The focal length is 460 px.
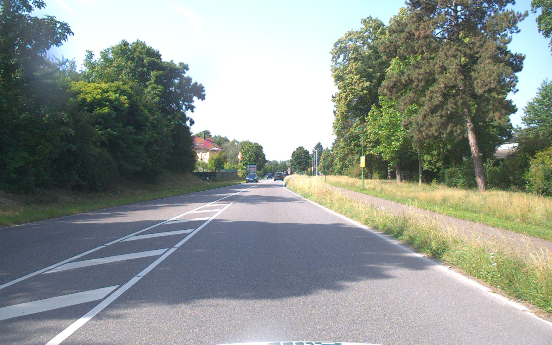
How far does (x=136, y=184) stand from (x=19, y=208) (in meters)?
17.5

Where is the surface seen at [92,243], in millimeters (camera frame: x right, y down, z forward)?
(-4072, 1514, 10041)

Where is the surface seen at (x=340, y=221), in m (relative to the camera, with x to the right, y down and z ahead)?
(1.95, 1.59, 15.01)

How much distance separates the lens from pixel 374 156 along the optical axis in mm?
50910

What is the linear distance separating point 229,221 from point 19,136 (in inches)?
481

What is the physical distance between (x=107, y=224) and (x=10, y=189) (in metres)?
9.20

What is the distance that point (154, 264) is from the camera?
7698 mm

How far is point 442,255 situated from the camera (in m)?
8.38

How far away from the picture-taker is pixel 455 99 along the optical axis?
90.4 ft

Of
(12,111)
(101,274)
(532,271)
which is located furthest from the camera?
(12,111)

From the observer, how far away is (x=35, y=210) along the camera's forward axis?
1871 centimetres

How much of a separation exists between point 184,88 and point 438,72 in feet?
85.5

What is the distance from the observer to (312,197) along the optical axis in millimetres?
26259

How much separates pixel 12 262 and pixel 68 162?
698 inches

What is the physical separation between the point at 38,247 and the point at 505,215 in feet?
45.5

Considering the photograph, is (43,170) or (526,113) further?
(526,113)

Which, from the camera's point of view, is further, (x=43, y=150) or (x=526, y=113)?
(x=526, y=113)

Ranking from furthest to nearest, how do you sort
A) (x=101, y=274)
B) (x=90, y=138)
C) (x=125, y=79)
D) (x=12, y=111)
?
(x=125, y=79), (x=90, y=138), (x=12, y=111), (x=101, y=274)

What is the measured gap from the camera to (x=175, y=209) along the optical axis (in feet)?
62.0

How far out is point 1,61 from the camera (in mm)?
20364

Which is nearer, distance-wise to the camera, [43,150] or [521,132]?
[43,150]

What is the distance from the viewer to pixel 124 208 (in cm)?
1987

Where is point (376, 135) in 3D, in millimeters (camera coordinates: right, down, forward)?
(8523, -2902, 41052)
